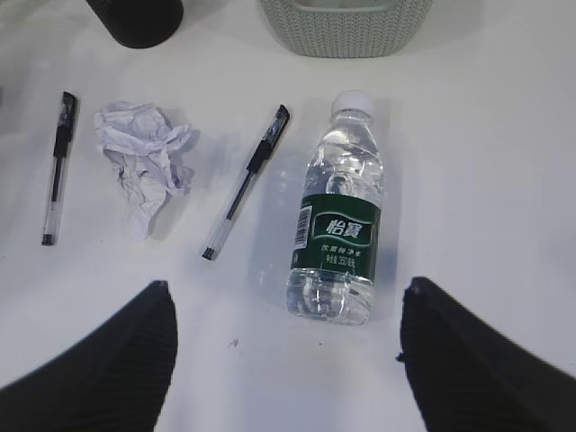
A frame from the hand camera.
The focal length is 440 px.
point (95, 366) vs point (318, 403) closest: point (95, 366)
measured depth of the paper located at (143, 158) (cm): 35
the paper located at (143, 158) to point (95, 366) dist (cm): 29
sensor-to-point (302, 56) distance (cm): 42
point (427, 45) distance from lens (cm): 40
range point (302, 56) to point (318, 403) (cm): 30
point (432, 51) camera distance (cm): 40
